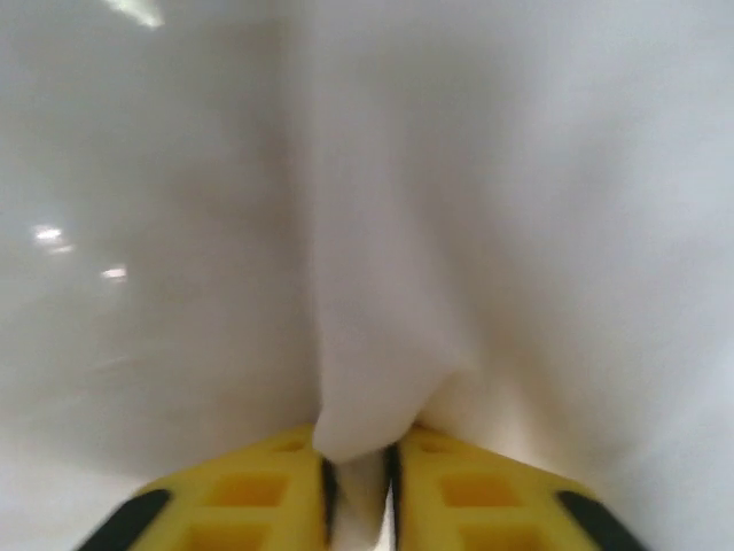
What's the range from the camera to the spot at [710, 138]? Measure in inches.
About 3.3 inches.
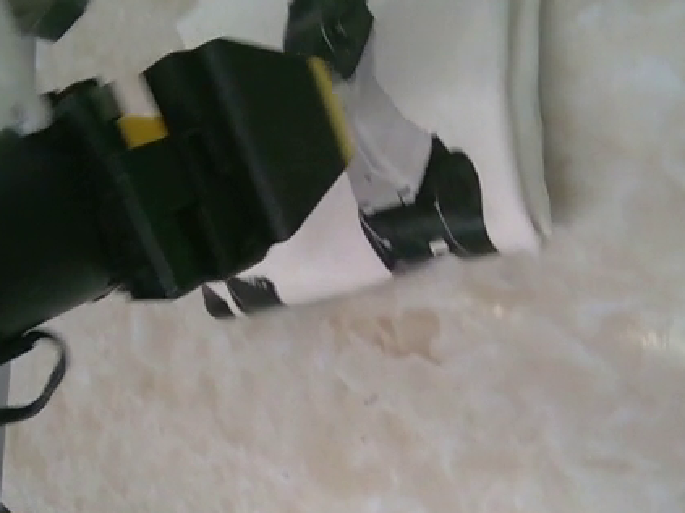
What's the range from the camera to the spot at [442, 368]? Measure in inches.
About 12.1 inches.
